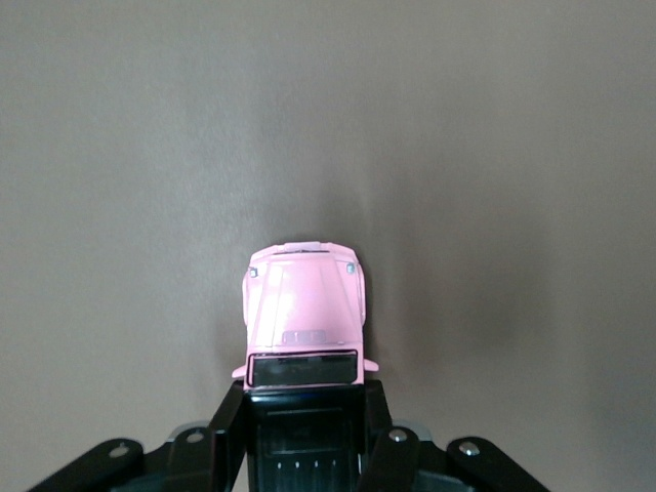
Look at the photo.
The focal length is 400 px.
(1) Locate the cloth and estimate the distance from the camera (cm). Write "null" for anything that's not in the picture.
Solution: null
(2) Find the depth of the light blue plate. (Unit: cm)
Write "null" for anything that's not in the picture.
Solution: null
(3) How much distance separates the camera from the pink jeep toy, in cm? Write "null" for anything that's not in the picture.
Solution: 15 cm
